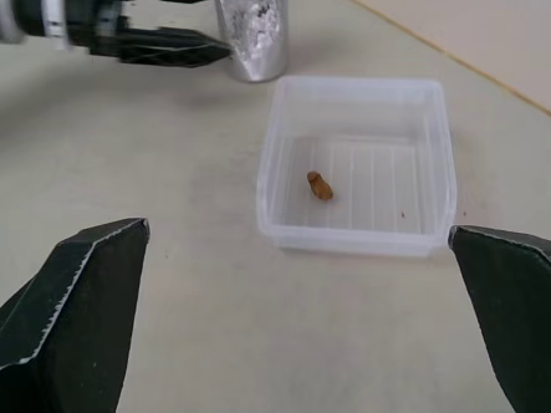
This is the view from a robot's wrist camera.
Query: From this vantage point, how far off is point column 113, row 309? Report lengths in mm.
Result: about 80 millimeters
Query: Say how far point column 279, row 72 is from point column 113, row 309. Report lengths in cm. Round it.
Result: about 33 centimeters
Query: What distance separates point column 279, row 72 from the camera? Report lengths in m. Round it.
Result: about 0.39 meters
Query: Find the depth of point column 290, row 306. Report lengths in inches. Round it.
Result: about 11 inches
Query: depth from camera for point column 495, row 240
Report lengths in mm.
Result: about 88 millimeters
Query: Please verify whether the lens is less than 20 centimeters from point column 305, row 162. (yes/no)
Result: no
